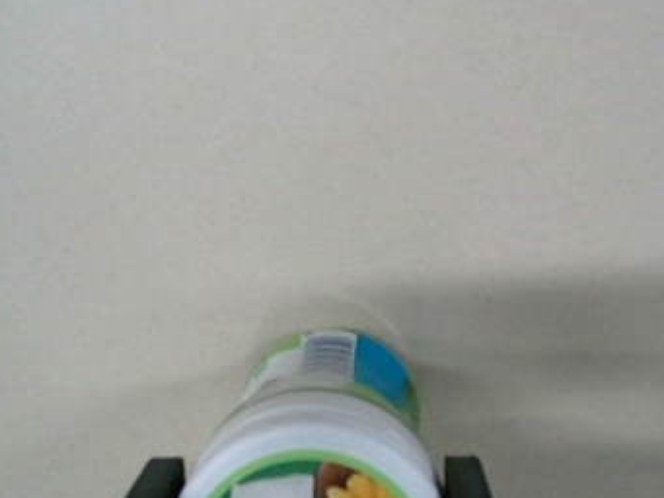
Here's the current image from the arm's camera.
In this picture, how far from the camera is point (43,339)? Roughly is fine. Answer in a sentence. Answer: Measured from the camera, point (43,339) is 23 centimetres away.
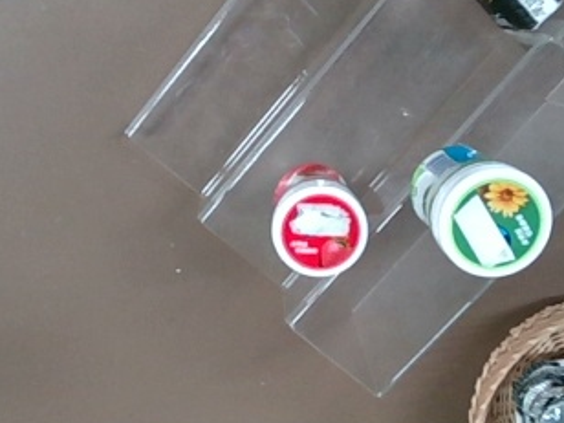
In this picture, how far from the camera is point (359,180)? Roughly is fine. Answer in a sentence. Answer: Measured from the camera, point (359,180) is 57 centimetres away.
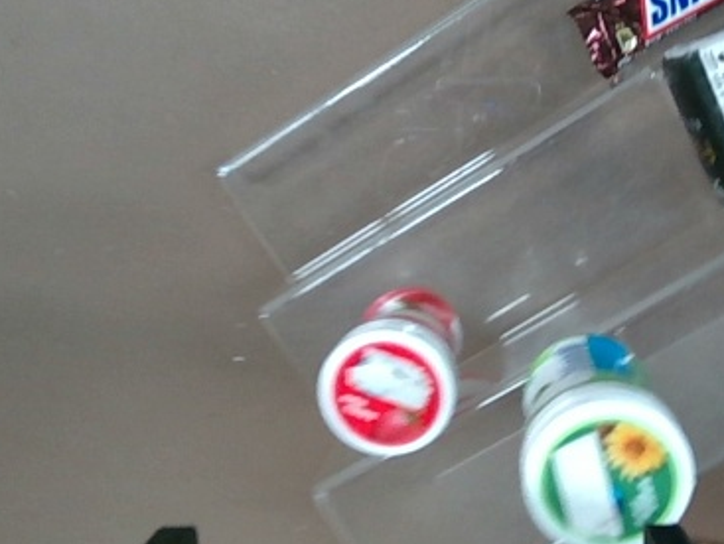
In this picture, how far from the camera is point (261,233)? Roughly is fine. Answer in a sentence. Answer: Measured from the camera, point (261,233) is 49 centimetres away.
